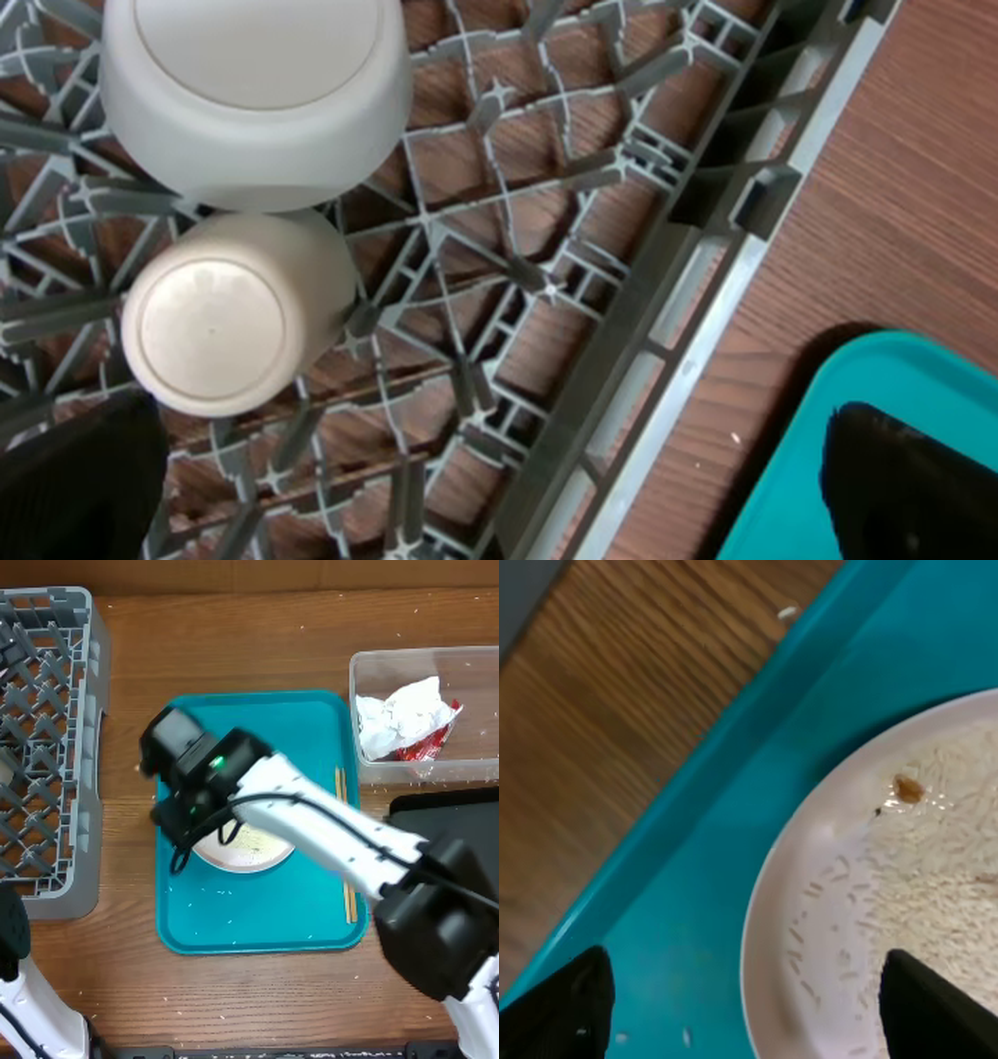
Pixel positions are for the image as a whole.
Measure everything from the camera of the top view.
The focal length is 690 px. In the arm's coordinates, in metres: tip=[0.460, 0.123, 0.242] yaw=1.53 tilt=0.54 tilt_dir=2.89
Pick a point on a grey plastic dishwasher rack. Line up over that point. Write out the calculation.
Grey plastic dishwasher rack: pixel (782, 79)
Going straight down, the gripper lands at: (432, 290)
Gap right in the picture ≈ 0.152 m
Gap up in the picture ≈ 0.097 m
Picture right, in the arm's axes = (cos(yaw), sin(yaw)) = (cos(1.53), sin(1.53)) = (0.041, 0.999)
Picture up, in the arm's axes = (-sin(yaw), cos(yaw)) = (-0.999, 0.041)
Move = gap right * picture right + gap up * picture up = 0.152 * (0.041, 0.999) + 0.097 * (-0.999, 0.041) = (-0.091, 0.156) m
New position = tip + move = (0.460, 0.123) + (-0.091, 0.156) = (0.369, 0.279) m
Distance to move = sqrt((-0.091)^2 + 0.156^2) = 0.181 m
Lined up already (within 0.02 m)? 0.181 >= 0.02, so no
